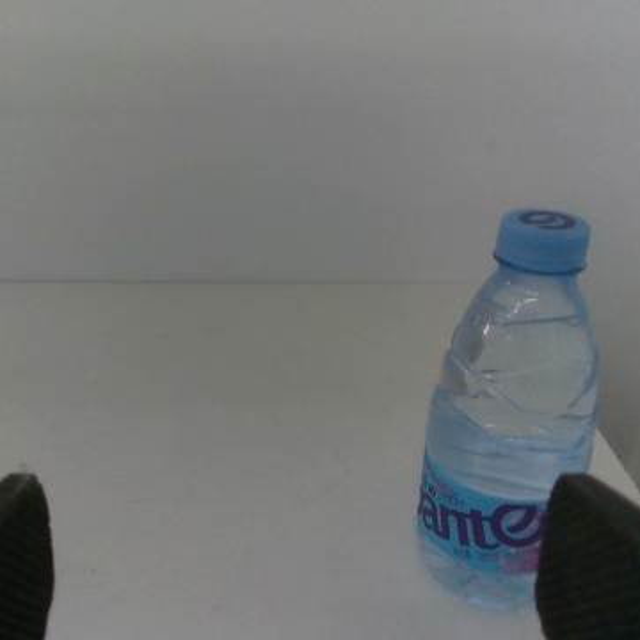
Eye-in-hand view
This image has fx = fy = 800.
If objects in the photo were listed from top to bottom, which of the blue cap @ [544, 237] or the bottle @ [512, 415] would come earlier? the blue cap
A caption banner slides in from one edge of the photo. From which edge, top or bottom, must it come to cover the bottle @ [512, 415] before the blue cap @ [544, 237]? bottom
Should I tell someone to clear more table space for the blue cap @ [544, 237] than for the bottle @ [512, 415]? no
